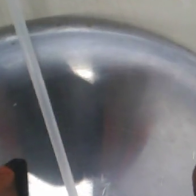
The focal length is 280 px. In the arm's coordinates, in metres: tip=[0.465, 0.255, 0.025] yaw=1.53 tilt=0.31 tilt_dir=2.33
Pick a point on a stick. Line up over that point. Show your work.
Stick: at (46, 117)
Spot straight below the gripper: (101, 155)
Error right in the image: about -0.029 m
Error up in the image: about 0.021 m
Image right, in the arm's axes = (cos(yaw), sin(yaw)) = (cos(1.53), sin(1.53)) = (0.041, 0.999)
Image up, in the arm's axes = (-sin(yaw), cos(yaw)) = (-0.999, 0.041)
Move = error right * image right + error up * image up = -0.029 * (0.041, 0.999) + 0.021 * (-0.999, 0.041) = (-0.022, -0.028) m
Target = tip + move = (0.465, 0.255) + (-0.022, -0.028) = (0.443, 0.227) m
Distance to move = sqrt((-0.022)^2 + (-0.028)^2) = 0.036 m
Lined up already (within 0.02 m)? 0.036 >= 0.02, so no
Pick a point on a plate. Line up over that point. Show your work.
Plate: at (192, 94)
Spot straight below the gripper: (101, 155)
Error right in the image: about 0.050 m
Error up in the image: about 0.033 m
Image right, in the arm's axes = (cos(yaw), sin(yaw)) = (cos(1.53), sin(1.53)) = (0.041, 0.999)
Image up, in the arm's axes = (-sin(yaw), cos(yaw)) = (-0.999, 0.041)
Move = error right * image right + error up * image up = 0.050 * (0.041, 0.999) + 0.033 * (-0.999, 0.041) = (-0.031, 0.051) m
Target = tip + move = (0.465, 0.255) + (-0.031, 0.051) = (0.434, 0.306) m
Distance to move = sqrt((-0.031)^2 + 0.051^2) = 0.060 m
Lined up already (within 0.02 m)? 0.060 >= 0.02, so no
